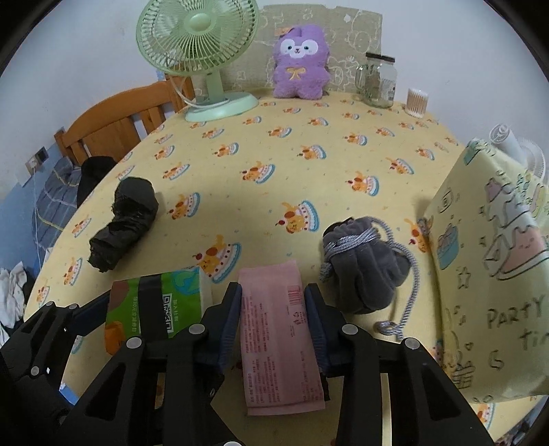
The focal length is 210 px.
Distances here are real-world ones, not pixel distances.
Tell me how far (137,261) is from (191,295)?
99 mm

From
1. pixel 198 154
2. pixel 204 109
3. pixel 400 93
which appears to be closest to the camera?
pixel 198 154

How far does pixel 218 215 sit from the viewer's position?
0.194m

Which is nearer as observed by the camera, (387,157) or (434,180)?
(434,180)

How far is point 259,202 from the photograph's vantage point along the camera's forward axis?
201 mm

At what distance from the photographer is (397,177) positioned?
0.215 meters

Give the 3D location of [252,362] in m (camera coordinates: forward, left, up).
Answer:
(0.096, 0.011, -0.065)

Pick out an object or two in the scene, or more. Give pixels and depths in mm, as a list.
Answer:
- grey drawstring pouch (364, 268): 112 mm
- flat pink pack (275, 329): 106 mm

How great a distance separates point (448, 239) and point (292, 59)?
48.9 cm

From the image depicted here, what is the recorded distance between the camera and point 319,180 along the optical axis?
0.216m

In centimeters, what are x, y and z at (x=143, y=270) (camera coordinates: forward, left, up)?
(16.1, 11.4, -3.0)

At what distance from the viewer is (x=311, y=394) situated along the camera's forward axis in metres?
0.083

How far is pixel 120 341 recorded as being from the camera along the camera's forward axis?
0.298ft

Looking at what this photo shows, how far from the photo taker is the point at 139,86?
19.41 inches

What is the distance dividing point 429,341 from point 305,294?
3.92 inches

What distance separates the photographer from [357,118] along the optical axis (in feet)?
1.116

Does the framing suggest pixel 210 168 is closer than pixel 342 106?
Yes

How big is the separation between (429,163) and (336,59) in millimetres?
420
